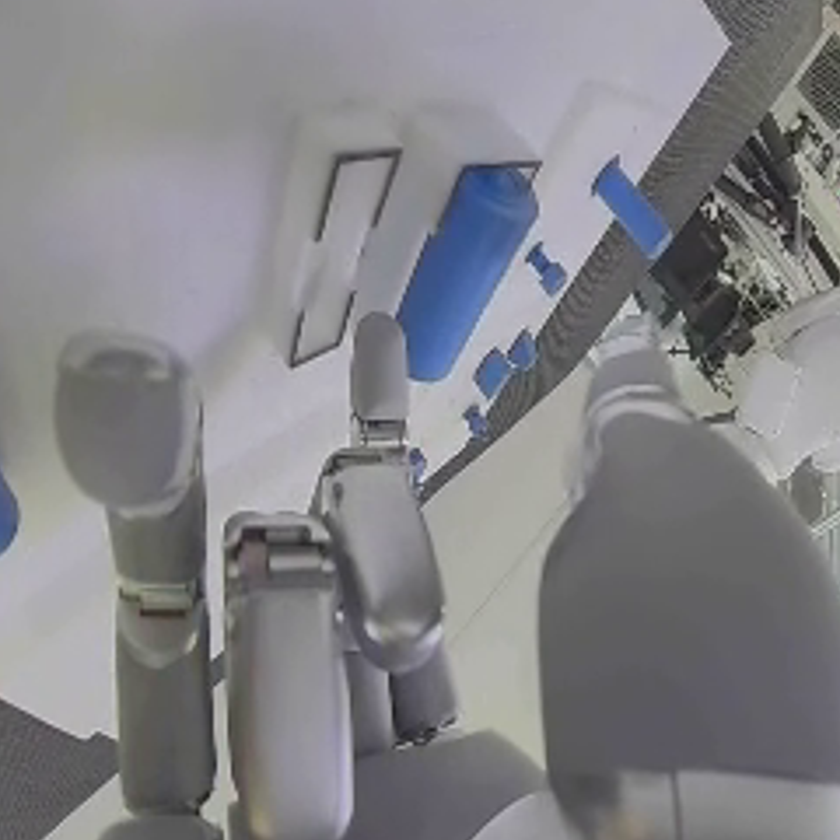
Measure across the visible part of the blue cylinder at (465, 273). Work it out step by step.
Real size ≈ 2.2 cm
Edges: (422, 252), (494, 288)
Size in pixels = √((494 - 422)² + (288 - 252)²) = 80 px
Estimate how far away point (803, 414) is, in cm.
28.5
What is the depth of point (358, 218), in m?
0.101
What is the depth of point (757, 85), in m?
0.345
